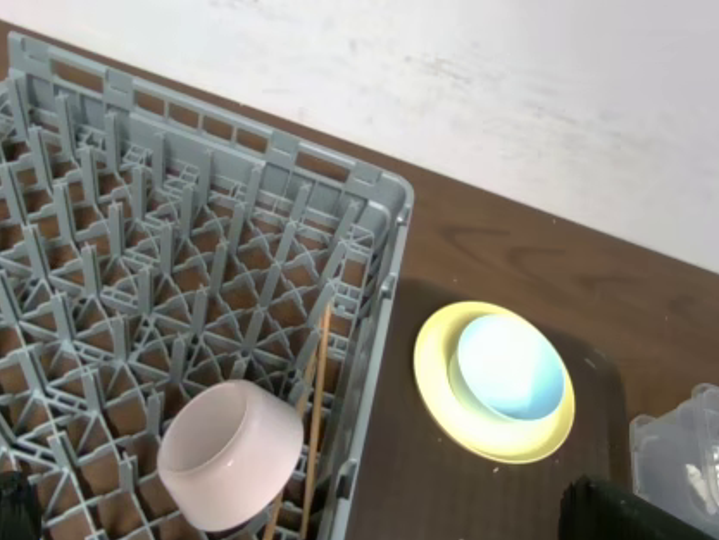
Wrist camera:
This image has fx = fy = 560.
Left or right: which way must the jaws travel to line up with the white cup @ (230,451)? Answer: It's left for the white cup @ (230,451).
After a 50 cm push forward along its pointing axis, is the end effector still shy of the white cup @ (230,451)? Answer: Nope.
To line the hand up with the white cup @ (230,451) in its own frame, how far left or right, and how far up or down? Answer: It's 4.3 cm to the left and 19.2 cm down in the gripper's frame.
